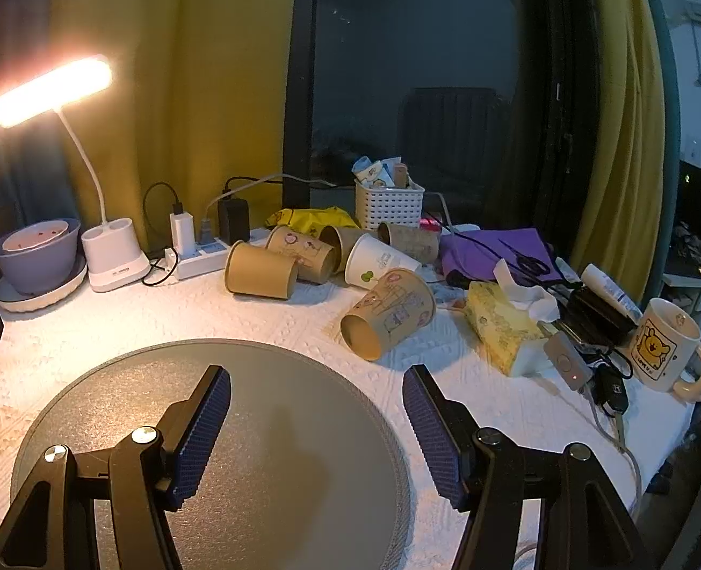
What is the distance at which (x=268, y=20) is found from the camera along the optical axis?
1.136ft

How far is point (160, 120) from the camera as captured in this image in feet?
1.29

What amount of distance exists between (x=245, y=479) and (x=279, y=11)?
21.52 inches

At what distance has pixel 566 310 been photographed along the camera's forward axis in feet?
1.27

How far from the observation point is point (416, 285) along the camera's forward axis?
33.0cm

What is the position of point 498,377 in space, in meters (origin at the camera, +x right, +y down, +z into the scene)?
(0.151, 0.092, 0.302)

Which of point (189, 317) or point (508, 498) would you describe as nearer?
point (508, 498)

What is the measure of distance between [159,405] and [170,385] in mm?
26

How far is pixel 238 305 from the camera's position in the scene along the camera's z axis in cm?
39.0

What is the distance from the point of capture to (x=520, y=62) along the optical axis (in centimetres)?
80.8

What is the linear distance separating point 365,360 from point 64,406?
0.971 feet

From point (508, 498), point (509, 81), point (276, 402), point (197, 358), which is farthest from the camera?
point (509, 81)

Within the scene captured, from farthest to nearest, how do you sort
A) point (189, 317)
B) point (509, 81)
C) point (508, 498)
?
point (509, 81) > point (189, 317) > point (508, 498)

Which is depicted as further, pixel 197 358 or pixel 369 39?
pixel 369 39

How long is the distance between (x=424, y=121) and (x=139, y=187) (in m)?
0.65

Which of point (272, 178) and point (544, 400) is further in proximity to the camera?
point (272, 178)

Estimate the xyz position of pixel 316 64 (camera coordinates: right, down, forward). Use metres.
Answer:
(-0.054, -0.422, 0.530)

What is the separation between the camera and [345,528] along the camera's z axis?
0.17m

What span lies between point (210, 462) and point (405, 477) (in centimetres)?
13.9

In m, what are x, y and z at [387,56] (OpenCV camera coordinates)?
(0.095, -0.502, 0.603)

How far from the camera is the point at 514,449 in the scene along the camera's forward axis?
71 mm

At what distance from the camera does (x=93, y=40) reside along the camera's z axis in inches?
9.80

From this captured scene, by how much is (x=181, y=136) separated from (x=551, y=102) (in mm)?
997
